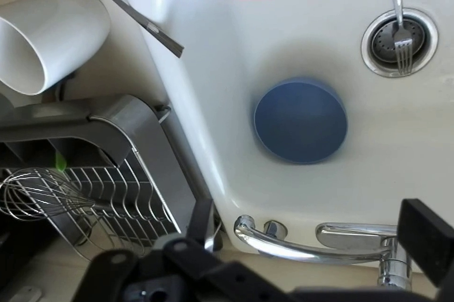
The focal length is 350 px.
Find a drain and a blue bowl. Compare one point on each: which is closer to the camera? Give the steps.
Drain: at (378, 52), depth ~ 57.9 cm
Blue bowl: at (301, 120), depth ~ 67.4 cm
Depths: 57.9 < 67.4
Closer to the camera: drain
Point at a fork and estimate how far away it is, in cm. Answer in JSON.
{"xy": [403, 38], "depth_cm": 55.3}
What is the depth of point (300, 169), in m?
0.691
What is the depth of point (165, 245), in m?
0.116
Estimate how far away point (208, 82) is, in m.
0.543
